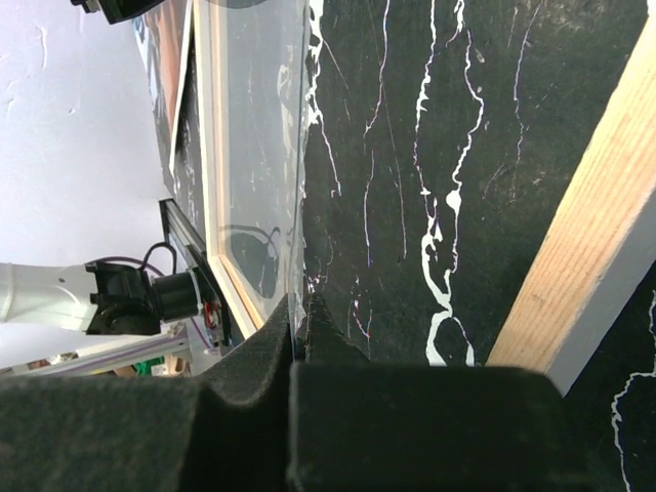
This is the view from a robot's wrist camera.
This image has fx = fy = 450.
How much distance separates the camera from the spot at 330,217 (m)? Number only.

0.238

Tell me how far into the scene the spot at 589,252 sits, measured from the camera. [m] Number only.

0.094

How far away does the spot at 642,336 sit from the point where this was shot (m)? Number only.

0.105

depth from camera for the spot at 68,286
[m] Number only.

0.495

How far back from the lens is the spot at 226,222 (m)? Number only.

0.417

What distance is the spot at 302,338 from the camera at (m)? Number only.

0.099

